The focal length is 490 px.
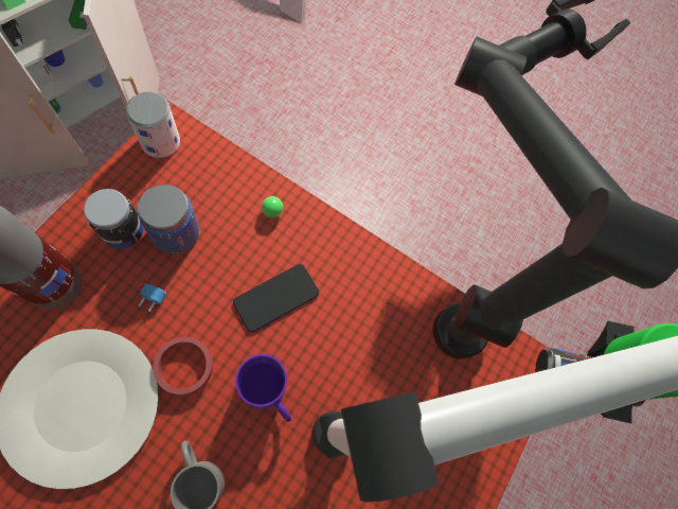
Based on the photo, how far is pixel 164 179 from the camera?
93.9 cm

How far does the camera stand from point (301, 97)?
7.088ft

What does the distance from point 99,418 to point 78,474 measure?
3.26 inches

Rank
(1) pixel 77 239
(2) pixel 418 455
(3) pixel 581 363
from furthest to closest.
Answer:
(1) pixel 77 239
(3) pixel 581 363
(2) pixel 418 455

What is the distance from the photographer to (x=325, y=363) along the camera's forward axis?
0.860 m

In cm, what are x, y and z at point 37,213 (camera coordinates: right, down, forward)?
(-112.8, -15.3, 184.3)

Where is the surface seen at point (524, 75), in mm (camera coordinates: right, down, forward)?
(890, -854, 2356)

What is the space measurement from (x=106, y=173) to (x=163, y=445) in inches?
19.90

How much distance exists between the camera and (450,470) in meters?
0.826

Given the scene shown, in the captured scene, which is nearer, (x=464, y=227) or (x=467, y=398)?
(x=467, y=398)

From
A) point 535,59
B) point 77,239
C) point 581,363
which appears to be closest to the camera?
point 581,363

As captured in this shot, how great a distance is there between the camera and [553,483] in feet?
5.722

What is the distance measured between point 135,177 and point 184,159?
9.8 centimetres

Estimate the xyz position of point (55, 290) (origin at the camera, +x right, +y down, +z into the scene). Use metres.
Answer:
(-0.447, 0.056, 0.777)

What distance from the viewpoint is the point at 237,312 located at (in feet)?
2.837

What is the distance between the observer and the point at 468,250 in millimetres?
2009

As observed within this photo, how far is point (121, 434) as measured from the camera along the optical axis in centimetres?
77.6

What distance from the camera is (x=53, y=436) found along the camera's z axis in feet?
2.518

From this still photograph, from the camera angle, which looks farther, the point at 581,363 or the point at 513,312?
the point at 513,312

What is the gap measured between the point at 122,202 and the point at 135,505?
47.5cm

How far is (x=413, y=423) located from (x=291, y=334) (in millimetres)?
577

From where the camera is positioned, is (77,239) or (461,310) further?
(77,239)

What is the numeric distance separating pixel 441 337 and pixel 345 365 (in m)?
0.175
